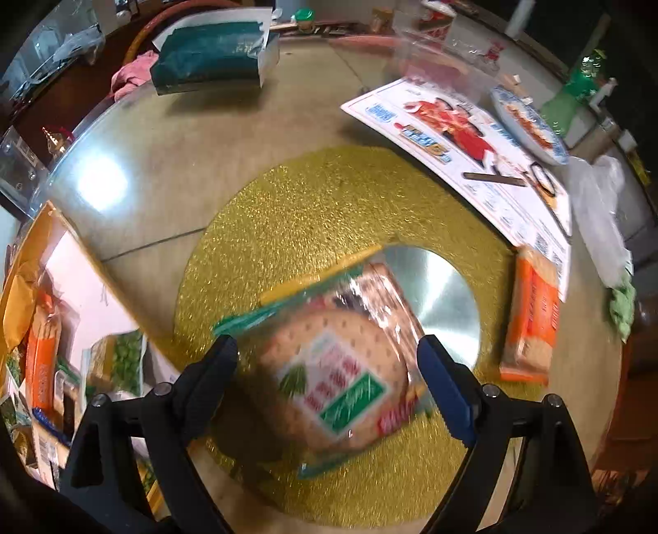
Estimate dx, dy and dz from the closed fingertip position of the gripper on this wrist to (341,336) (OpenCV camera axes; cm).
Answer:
(0.7, -0.5, -1.8)

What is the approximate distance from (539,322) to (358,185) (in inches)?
7.48

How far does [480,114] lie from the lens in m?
0.259

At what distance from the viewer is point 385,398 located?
0.106 m

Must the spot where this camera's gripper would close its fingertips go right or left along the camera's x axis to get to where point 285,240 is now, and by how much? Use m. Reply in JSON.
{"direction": "left", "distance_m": 0.028}

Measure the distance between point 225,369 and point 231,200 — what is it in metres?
0.132

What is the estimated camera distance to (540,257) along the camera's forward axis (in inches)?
6.66

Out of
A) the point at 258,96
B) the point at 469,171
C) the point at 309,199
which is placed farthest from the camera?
the point at 258,96

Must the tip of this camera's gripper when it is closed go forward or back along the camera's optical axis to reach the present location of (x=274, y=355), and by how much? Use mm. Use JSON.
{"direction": "back", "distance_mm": 20}

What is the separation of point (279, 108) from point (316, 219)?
0.170 m

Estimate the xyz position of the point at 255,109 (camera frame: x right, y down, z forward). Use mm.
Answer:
(-83, -189, 244)

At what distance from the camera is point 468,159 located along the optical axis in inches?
8.56

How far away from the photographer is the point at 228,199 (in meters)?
0.203

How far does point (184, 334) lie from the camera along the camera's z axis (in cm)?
14.7

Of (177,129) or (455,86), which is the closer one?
(177,129)

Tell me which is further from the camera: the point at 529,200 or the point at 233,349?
the point at 529,200

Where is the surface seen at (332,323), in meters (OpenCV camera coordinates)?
(0.003, 0.024, 0.115)

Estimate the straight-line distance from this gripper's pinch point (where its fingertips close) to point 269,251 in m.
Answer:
0.074

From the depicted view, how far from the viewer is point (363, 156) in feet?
0.673

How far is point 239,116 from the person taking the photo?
240 millimetres

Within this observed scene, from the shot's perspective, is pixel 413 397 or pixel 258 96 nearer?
pixel 413 397

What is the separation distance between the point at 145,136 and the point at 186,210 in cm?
16.1

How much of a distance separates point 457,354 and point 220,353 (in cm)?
15.2

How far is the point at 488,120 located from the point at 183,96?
43.4 centimetres

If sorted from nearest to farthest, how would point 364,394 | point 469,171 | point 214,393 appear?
point 214,393, point 364,394, point 469,171

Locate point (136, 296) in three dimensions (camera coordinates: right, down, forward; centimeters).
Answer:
(-15.8, 2.1, 16.6)

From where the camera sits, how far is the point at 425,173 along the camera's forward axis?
8.12 inches
